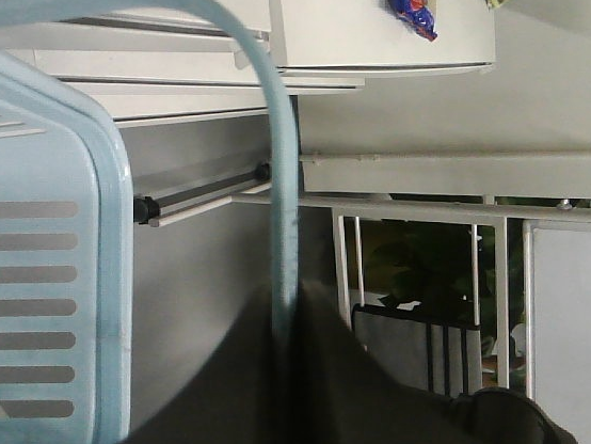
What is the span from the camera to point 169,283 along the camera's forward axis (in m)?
1.357

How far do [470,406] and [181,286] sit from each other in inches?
43.79

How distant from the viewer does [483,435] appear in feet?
1.129

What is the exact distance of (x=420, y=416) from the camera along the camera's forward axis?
6.8cm

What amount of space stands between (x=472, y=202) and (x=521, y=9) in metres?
0.505

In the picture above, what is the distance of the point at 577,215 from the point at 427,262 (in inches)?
31.82

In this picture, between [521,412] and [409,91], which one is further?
[409,91]

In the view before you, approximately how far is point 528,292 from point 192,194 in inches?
32.94

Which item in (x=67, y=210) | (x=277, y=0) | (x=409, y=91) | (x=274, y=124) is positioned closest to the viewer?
(x=274, y=124)

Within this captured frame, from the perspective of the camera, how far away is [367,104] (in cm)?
152.8

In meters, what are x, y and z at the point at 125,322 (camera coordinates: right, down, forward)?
(-0.092, 0.054, 0.290)

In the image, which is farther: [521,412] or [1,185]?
[521,412]

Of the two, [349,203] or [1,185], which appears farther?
[349,203]

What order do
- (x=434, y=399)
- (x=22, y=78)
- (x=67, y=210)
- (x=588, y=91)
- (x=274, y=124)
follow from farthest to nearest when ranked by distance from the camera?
(x=588, y=91) → (x=434, y=399) → (x=67, y=210) → (x=22, y=78) → (x=274, y=124)

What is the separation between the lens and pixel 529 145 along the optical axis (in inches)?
53.89

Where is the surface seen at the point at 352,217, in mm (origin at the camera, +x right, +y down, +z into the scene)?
(144, -13, 1356)

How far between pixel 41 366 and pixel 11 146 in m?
0.126

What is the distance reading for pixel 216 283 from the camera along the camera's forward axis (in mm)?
1525

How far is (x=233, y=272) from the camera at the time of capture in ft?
5.225

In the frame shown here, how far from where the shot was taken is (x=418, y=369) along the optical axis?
1.273m

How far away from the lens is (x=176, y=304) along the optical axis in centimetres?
139.1

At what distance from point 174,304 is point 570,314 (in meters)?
0.922

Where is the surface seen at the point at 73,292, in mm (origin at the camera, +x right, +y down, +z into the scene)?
(-125, 39, 300)
